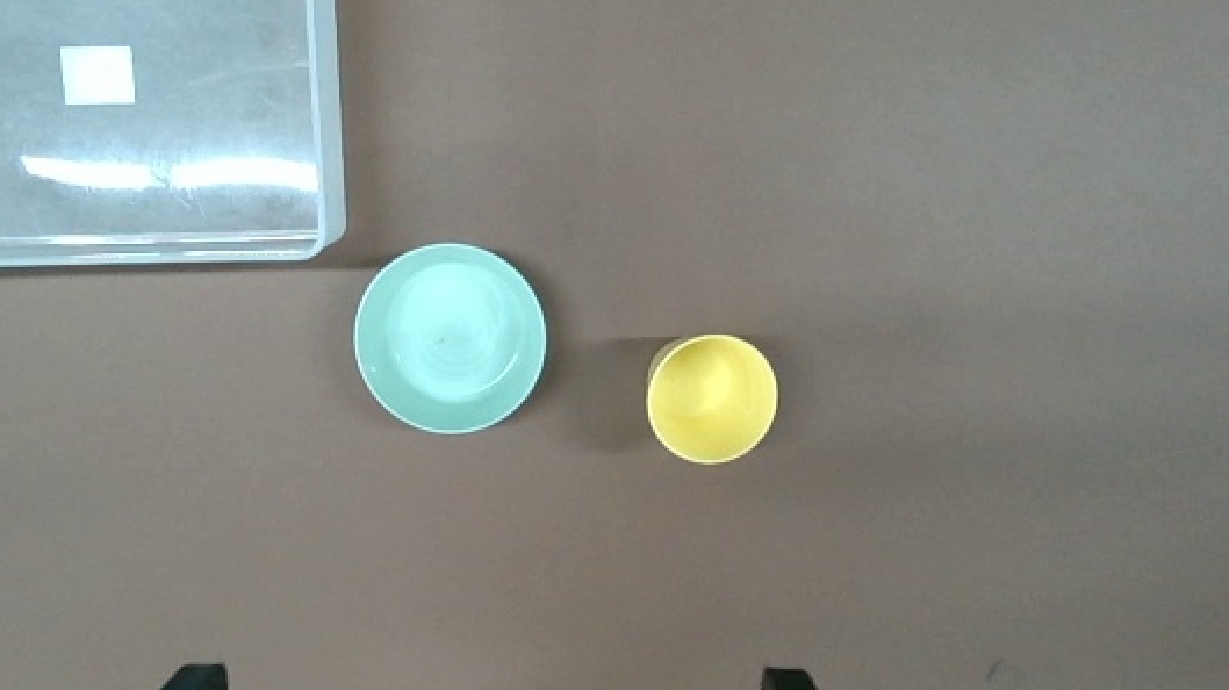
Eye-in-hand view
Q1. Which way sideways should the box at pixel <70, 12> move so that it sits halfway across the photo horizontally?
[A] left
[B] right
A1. [B] right

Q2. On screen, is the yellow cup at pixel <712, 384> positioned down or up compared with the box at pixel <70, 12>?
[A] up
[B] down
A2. [B] down

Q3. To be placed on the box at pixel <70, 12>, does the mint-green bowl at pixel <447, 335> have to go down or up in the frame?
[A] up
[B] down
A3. [A] up

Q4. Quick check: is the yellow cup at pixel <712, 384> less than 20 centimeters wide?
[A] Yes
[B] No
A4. [A] Yes

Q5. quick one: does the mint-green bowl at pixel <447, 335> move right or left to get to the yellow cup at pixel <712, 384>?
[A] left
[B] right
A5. [B] right

